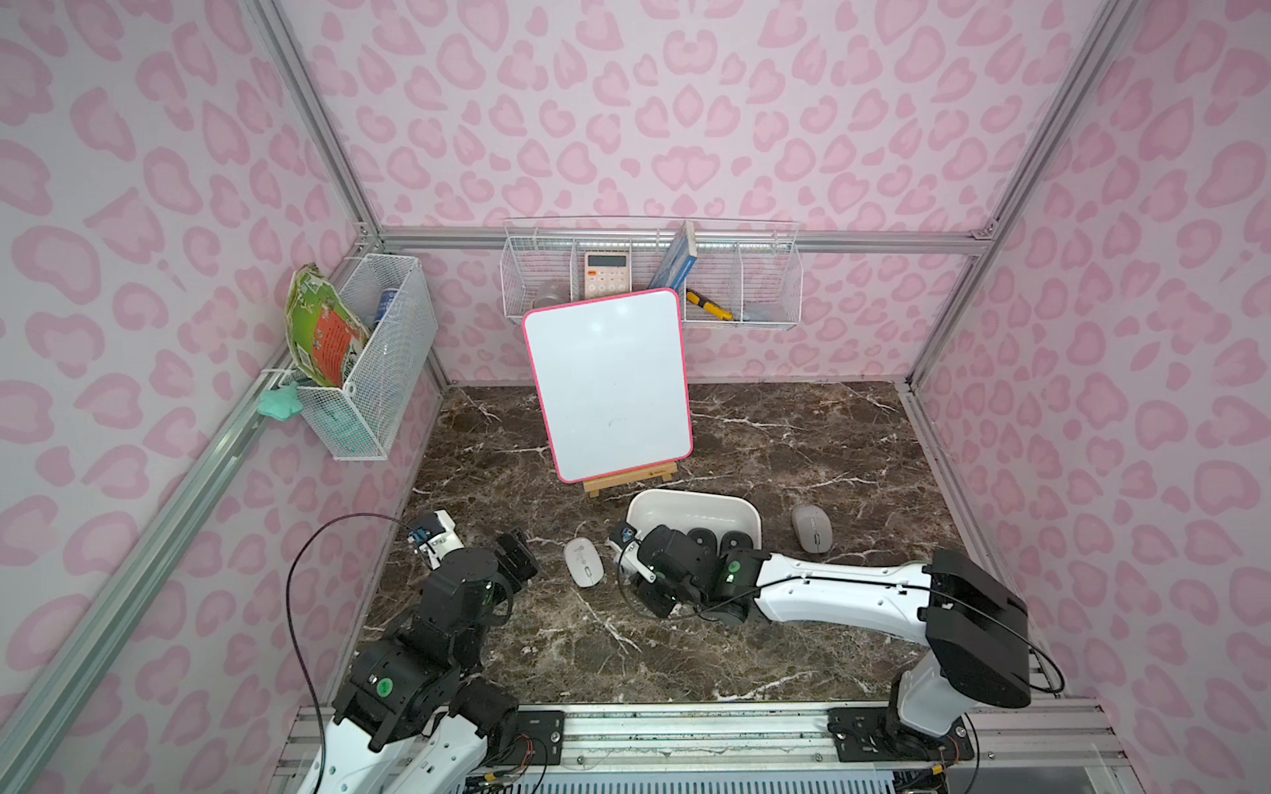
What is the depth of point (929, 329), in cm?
115.0
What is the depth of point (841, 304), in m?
1.111
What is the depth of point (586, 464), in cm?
97.9
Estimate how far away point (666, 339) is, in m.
0.918
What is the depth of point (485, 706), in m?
0.659
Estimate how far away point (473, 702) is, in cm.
66.2
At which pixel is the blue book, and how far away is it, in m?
(677, 263), 0.892 m
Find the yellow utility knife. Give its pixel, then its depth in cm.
(711, 308), 99.4 cm
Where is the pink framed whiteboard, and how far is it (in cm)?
(606, 407), 95.3 cm
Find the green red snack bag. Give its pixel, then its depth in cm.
(324, 333), 75.6 cm
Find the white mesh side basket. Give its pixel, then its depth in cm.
(363, 419), 74.7 cm
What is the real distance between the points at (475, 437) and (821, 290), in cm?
84.0
